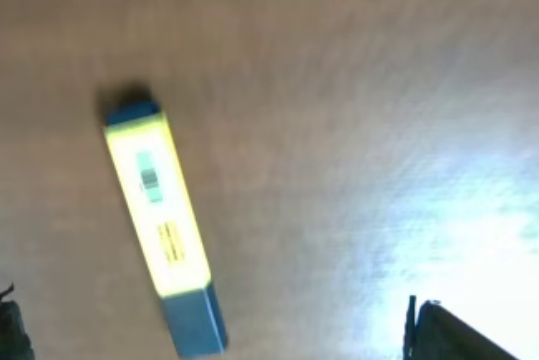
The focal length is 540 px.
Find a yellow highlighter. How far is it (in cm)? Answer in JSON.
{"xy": [135, 131], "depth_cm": 21.1}
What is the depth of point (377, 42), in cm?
21.6
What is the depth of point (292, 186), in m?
0.232
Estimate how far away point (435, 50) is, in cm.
21.7
